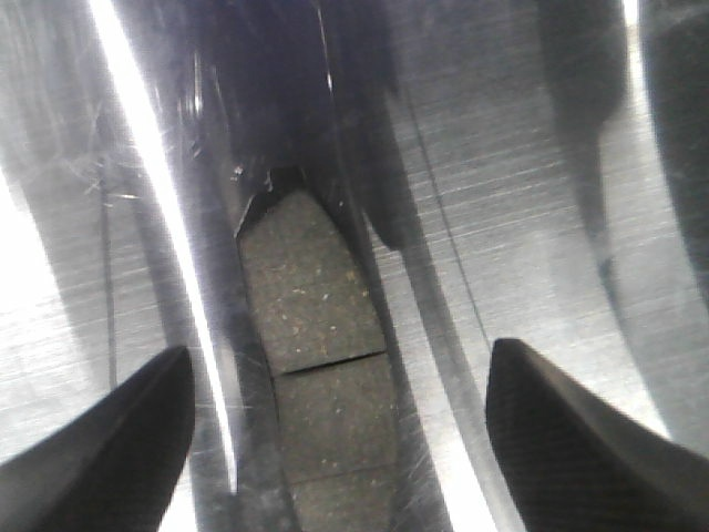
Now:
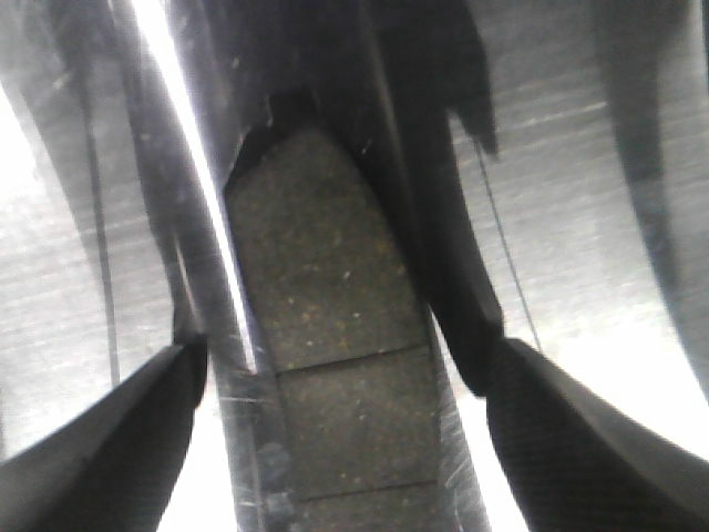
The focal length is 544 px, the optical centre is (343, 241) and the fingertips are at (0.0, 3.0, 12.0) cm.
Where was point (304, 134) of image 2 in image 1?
[294, 196]
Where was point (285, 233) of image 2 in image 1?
[280, 266]
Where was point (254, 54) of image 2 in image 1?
[259, 144]
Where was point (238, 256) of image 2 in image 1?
[245, 283]
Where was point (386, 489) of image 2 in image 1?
[357, 472]
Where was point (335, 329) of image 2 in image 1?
[317, 339]
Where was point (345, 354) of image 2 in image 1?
[324, 359]
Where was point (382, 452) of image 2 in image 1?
[354, 440]
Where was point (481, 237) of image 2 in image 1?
[440, 268]
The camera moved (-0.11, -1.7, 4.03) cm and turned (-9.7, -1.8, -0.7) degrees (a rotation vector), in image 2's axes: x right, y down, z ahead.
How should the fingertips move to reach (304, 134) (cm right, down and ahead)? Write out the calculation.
Same point in image 1: (294, 196)
Lens distortion: small
Without the rotation = (294, 196) rotated by (9.7, 1.8, 0.7) degrees = (311, 101)
Shift in y = 101 − 134 = -33 px
Pixels from centre = 101 − 241 = -140 px
Depth = (focal length × move down − pixels from centre × move ahead) ÷ shift = (544 × (-1.7) − (-140) × 4.03) ÷ (-33) = (-924.8 − (-564.2)) ÷ (-33) = -360.6 ÷ (-33) = 10.9 cm
Right of the camera = (x − centre x) × depth ÷ focal length = (304 − 343) × 10.9 ÷ 544 = -0.8 cm
Down from the camera = (y − centre y) × depth ÷ focal length = (134 − 241) × 10.9 ÷ 544 = -2.1 cm
Offset = (right, down, depth) − fingertips = (-0.8, -2.1, 10.9) − (0.0, 3.0, 12.0) = (-0.8, -5.1, -1.1) cm
Between the fingers? no
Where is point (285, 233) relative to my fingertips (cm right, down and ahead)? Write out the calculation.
Same point in image 1: (280, 266)
Lens distortion: small
Without the rotation = (280, 266) rotated by (9.7, 1.8, 0.7) degrees = (297, 173)
Shift in y = 173 − 233 = -60 px
Pixels from centre = 173 − 241 = -68 px
Depth = (focal length × move down − pixels from centre × move ahead) ÷ shift = (544 × (-1.7) − (-68) × 4.03) ÷ (-60) = (-924.8 − (-274.04)) ÷ (-60) = -650.76 ÷ (-60) = 10.8 cm
Right of the camera = (x − centre x) × depth ÷ focal length = (285 − 343) × 10.8 ÷ 544 = -1.2 cm
Down from the camera = (y − centre y) × depth ÷ focal length = (233 − 241) × 10.8 ÷ 544 = -0.2 cm
Offset = (right, down, depth) − fingertips = (-1.2, -0.2, 10.8) − (0.0, 3.0, 12.0) = (-1.2, -3.2, -1.2) cm
Between the fingers? no
